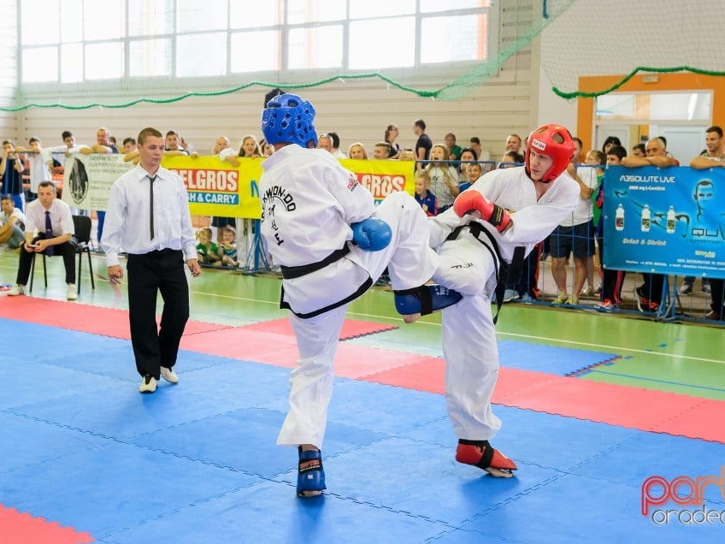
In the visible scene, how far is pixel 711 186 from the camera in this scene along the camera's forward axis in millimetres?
8596

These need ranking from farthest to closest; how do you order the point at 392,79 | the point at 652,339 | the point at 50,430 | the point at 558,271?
the point at 392,79, the point at 558,271, the point at 652,339, the point at 50,430

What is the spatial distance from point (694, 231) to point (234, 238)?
6.93 meters

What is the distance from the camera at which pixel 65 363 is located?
6.85m

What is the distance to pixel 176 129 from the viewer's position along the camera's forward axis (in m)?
19.3

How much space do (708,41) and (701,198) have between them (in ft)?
15.1

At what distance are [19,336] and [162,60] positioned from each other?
1297 cm

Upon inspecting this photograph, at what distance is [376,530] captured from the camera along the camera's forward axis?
12.2 feet

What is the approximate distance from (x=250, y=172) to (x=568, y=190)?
7.85 m

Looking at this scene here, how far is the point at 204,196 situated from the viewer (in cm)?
1232

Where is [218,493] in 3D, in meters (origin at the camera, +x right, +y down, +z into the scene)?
(-0.71, 1.09, 4.13)

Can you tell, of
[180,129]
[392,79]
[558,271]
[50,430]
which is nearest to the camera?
[50,430]

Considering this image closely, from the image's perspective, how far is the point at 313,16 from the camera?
17.0 metres

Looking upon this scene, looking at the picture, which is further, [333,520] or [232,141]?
[232,141]

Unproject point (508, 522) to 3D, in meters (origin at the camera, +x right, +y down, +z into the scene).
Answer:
(0.67, 1.15, 3.82)

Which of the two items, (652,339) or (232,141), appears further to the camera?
(232,141)

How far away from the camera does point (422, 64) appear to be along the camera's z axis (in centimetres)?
1545

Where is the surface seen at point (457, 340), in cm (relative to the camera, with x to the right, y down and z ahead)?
(50, 36, 435)

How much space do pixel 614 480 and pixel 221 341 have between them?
4.37 m

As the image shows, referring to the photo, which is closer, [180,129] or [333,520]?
[333,520]

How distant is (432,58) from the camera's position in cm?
1534

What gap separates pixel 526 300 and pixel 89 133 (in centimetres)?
1453

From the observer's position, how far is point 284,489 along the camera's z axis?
166 inches
